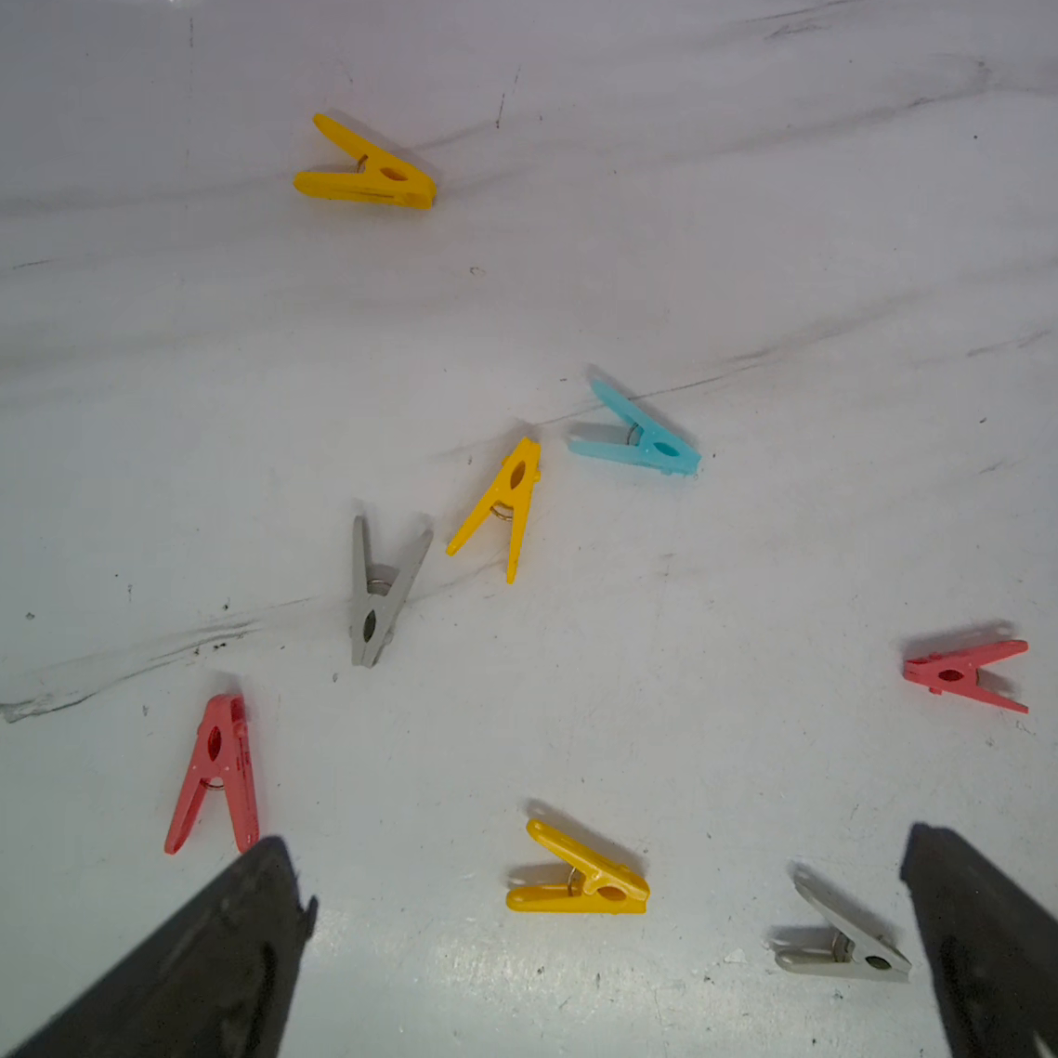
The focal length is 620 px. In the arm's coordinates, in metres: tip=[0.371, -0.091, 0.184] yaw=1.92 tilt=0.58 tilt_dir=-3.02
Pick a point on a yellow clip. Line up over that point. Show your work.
Yellow clip: pixel (386, 181)
Going straight down, the gripper lands at: (525, 670)
Error right in the image: about -0.059 m
Error up in the image: about 0.192 m
Image right, in the arm's axes = (cos(yaw), sin(yaw)) = (cos(1.92), sin(1.92)) = (-0.342, 0.940)
Image up, in the arm's axes = (-sin(yaw), cos(yaw)) = (-0.940, -0.342)
Move = error right * image right + error up * image up = -0.059 * (-0.342, 0.940) + 0.192 * (-0.940, -0.342) = (-0.160, -0.121) m
Target = tip + move = (0.371, -0.091) + (-0.160, -0.121) = (0.211, -0.212) m
Length of the move = sqrt((-0.160)^2 + (-0.121)^2) = 0.201 m
Already lined up (within 0.02 m)? 0.201 >= 0.02, so no
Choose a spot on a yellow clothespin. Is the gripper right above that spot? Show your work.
Yellow clothespin: pixel (511, 490)
Going straight down, the gripper lands at: (525, 670)
Error right in the image: about -0.007 m
Error up in the image: about 0.069 m
Image right, in the arm's axes = (cos(yaw), sin(yaw)) = (cos(1.92), sin(1.92)) = (-0.342, 0.940)
Image up, in the arm's axes = (-sin(yaw), cos(yaw)) = (-0.940, -0.342)
Move = error right * image right + error up * image up = -0.007 * (-0.342, 0.940) + 0.069 * (-0.940, -0.342) = (-0.062, -0.030) m
Target = tip + move = (0.371, -0.091) + (-0.062, -0.030) = (0.309, -0.121) m
Length of the move = sqrt((-0.062)^2 + (-0.030)^2) = 0.069 m
Lined up (within 0.02 m)? 0.069 >= 0.02, so no
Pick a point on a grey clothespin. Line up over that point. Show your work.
Grey clothespin: pixel (381, 587)
Going straight down, the gripper lands at: (525, 670)
Error right in the image: about -0.058 m
Error up in the image: about 0.033 m
Image right, in the arm's axes = (cos(yaw), sin(yaw)) = (cos(1.92), sin(1.92)) = (-0.342, 0.940)
Image up, in the arm's axes = (-sin(yaw), cos(yaw)) = (-0.940, -0.342)
Move = error right * image right + error up * image up = -0.058 * (-0.342, 0.940) + 0.033 * (-0.940, -0.342) = (-0.011, -0.066) m
Target = tip + move = (0.371, -0.091) + (-0.011, -0.066) = (0.360, -0.157) m
Length of the move = sqrt((-0.011)^2 + (-0.066)^2) = 0.067 m
Already lined up (within 0.02 m)? 0.067 >= 0.02, so no
